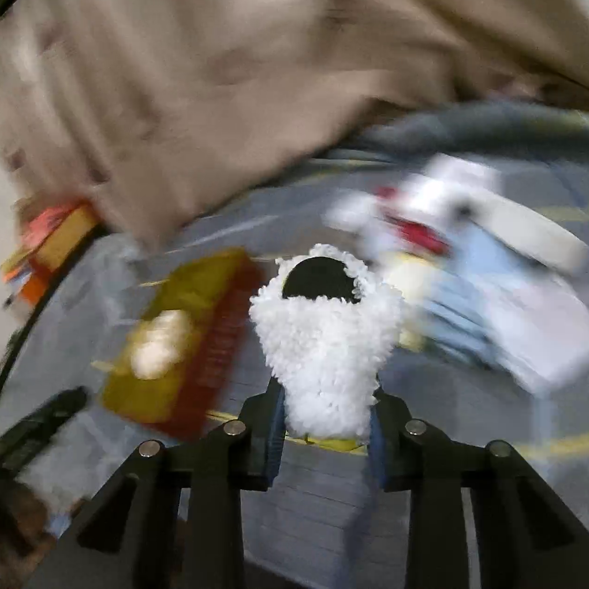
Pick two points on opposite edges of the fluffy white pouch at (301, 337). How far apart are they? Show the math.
Actual span ≈ 5.3 cm
Endpoints: (253, 322), (384, 363)
Span in pixels = √((384 - 253)² + (363 - 322)²) = 137 px
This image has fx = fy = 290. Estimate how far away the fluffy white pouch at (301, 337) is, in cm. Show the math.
Distance from the camera = focal length · actual span / span in pixels = 290 · 5.3 / 137 = 11.2 cm
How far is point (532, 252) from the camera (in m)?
0.16
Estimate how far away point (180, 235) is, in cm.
70.3
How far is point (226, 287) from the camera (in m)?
0.30
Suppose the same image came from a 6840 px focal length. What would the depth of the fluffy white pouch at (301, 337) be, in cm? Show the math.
Distance from the camera = focal length · actual span / span in pixels = 6840 · 5.3 / 137 = 264.6 cm
